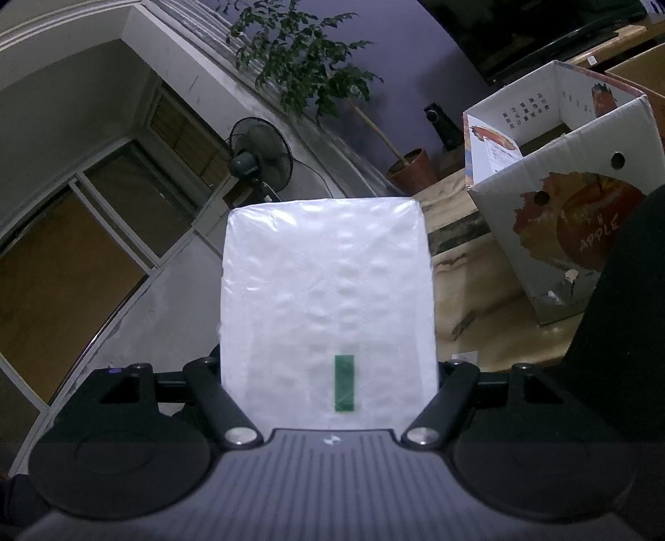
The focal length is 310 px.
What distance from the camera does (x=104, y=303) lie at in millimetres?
2186

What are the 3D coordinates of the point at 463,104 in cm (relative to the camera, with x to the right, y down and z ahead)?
(71.3, -93.9, 143.8)

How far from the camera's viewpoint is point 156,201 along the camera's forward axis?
2842mm

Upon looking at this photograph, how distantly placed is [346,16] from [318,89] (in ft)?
1.519

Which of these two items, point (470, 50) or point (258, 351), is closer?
point (258, 351)

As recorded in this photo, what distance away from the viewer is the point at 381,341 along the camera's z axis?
89 mm

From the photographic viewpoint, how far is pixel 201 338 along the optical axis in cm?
262.0

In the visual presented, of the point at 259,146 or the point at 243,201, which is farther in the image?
the point at 243,201

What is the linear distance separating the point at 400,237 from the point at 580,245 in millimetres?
261

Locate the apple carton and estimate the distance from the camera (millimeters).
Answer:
(574, 217), 220 millimeters

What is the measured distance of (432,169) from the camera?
151.1 cm

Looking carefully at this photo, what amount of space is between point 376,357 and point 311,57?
1.568 metres

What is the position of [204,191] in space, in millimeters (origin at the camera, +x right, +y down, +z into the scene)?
(-1459, -904, 3159)

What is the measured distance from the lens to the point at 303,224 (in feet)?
0.318

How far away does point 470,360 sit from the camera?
14.91 inches

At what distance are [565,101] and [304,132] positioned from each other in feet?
4.972

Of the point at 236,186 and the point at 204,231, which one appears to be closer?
the point at 236,186

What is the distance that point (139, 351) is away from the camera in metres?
2.239
